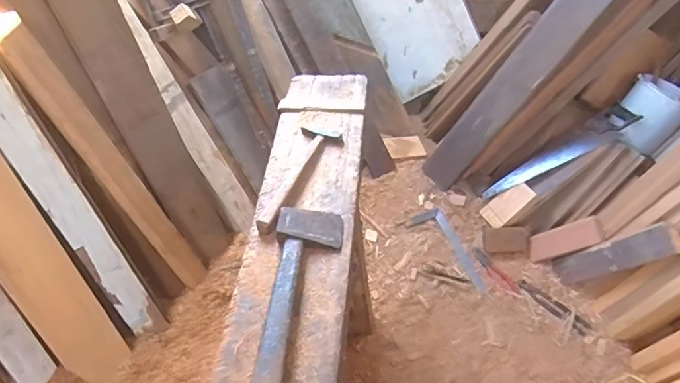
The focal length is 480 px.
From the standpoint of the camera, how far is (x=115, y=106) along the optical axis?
3.480 feet

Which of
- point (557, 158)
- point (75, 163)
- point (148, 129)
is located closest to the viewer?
point (75, 163)

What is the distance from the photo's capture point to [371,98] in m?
1.644

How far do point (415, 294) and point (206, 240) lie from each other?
2.013 feet

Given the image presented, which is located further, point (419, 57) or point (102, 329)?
point (419, 57)

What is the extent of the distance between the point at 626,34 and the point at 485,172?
21.96 inches

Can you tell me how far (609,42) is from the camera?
4.279 feet

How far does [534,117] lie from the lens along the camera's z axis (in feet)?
4.902

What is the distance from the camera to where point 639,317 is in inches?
48.12

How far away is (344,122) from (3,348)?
0.786m

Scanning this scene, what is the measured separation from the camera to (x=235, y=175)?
142.5 cm

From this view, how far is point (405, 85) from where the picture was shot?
6.000 ft

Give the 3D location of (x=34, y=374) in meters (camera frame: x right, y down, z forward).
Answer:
(-0.595, 0.355, 0.936)

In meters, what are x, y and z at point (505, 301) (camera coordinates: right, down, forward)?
(0.477, 0.317, 1.383)

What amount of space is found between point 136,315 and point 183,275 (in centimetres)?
17.5

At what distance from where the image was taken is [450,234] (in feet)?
4.999

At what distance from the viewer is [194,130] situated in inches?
49.40

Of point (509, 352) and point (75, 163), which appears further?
point (509, 352)

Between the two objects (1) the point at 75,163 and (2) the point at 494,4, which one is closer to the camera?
(1) the point at 75,163

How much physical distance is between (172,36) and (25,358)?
2.675ft

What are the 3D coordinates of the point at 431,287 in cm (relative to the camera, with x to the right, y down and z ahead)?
(26.9, 28.1, 141.2)

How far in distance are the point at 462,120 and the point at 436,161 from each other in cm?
16.1

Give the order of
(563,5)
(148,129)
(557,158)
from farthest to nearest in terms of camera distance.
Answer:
1. (557,158)
2. (563,5)
3. (148,129)
